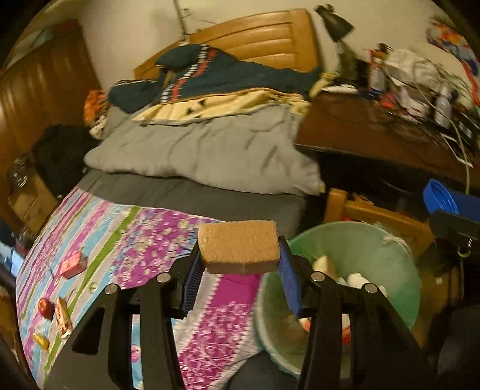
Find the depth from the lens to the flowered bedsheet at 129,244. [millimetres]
It's 419 millimetres away.
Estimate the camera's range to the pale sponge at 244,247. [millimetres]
The pale sponge at 244,247 sits about 103 millimetres away.
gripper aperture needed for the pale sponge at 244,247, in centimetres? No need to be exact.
I'd say 3 centimetres.
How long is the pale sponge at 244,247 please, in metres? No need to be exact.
Roughly 0.05 metres.
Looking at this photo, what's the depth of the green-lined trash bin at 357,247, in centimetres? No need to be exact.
27 centimetres.
